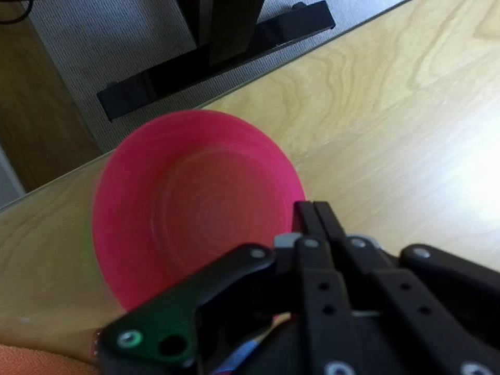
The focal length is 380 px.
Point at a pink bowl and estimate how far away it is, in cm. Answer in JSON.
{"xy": [200, 192], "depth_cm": 19.7}
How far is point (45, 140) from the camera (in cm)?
101.1
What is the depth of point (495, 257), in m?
0.308
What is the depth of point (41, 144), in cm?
101.1
